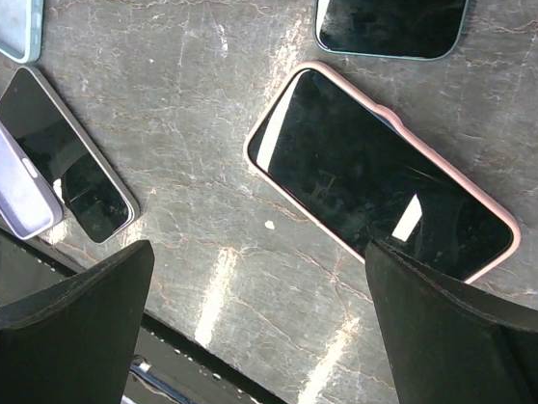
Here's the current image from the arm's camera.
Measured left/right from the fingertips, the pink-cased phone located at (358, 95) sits 5.2 cm to the right.
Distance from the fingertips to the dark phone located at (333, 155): 8.8 cm.
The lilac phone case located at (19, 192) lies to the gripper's left.
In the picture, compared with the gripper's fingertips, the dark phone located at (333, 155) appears higher.
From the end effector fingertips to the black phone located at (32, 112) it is 25.6 cm.
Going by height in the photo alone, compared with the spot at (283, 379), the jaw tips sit higher.
